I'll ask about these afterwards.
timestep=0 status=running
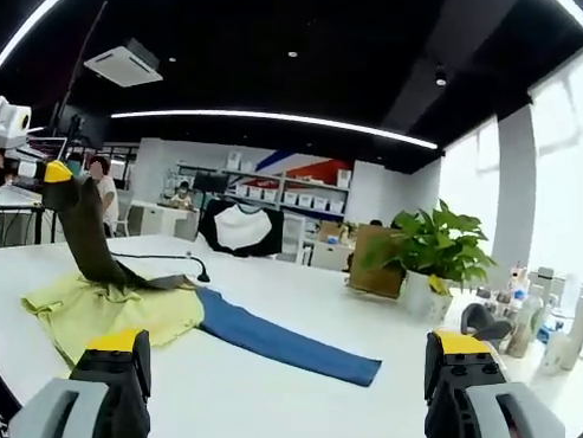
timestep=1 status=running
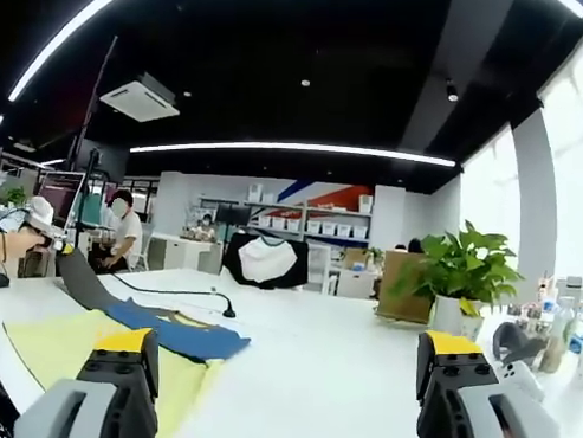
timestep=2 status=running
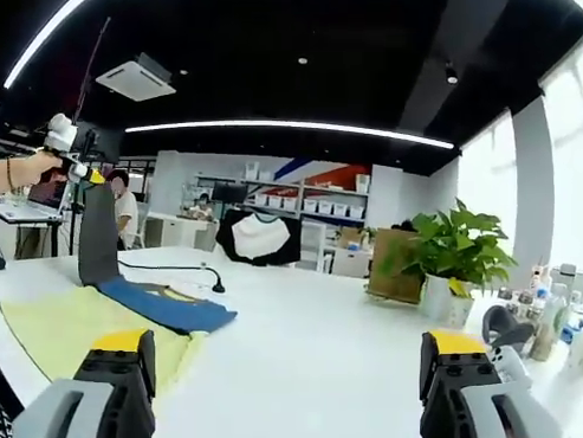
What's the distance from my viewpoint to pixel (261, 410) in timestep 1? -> 260 mm
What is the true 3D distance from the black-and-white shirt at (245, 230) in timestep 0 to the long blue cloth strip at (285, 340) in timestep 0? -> 961 mm
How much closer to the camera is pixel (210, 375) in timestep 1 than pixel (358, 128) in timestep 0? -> 3423 mm
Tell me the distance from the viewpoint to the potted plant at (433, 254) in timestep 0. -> 628 mm
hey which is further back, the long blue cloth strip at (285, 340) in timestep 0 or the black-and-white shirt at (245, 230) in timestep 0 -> the black-and-white shirt
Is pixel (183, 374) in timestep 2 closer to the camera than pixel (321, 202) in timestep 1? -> yes
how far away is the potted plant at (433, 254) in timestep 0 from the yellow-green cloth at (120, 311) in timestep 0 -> 766 mm
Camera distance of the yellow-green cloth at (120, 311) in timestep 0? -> 339 mm
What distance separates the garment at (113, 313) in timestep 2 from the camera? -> 364 mm
